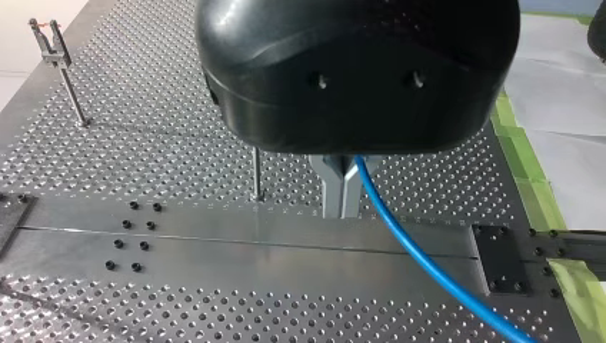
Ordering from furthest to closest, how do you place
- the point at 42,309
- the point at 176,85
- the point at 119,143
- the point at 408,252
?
the point at 176,85
the point at 119,143
the point at 408,252
the point at 42,309

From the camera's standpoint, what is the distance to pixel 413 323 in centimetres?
48.9

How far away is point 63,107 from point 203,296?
1.362ft

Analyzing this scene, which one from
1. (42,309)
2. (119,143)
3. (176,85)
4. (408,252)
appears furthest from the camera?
(176,85)

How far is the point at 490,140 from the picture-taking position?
705mm

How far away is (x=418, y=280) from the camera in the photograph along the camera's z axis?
52.6 centimetres

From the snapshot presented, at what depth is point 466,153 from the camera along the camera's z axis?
681mm

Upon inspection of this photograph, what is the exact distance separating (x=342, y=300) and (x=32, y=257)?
0.368 m

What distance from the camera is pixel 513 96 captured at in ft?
2.592

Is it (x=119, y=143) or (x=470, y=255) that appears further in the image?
(x=119, y=143)

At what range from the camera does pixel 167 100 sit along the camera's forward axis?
0.719m

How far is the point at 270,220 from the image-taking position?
572 millimetres

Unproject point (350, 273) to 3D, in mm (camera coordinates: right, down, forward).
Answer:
(52, 108, 526)

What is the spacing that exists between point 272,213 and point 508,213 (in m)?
0.326

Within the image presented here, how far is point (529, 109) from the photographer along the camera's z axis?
0.767 m

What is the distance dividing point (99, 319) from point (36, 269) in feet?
0.344

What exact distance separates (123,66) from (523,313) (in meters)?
0.731

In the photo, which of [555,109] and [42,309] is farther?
[555,109]

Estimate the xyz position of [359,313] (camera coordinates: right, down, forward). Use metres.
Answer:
(0.059, 0.146, 0.493)

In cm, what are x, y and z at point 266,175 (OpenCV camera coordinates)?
(-6.0, -1.4, 62.6)

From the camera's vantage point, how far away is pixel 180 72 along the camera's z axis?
0.774 m

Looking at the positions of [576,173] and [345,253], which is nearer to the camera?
[345,253]

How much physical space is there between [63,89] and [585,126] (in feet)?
2.891
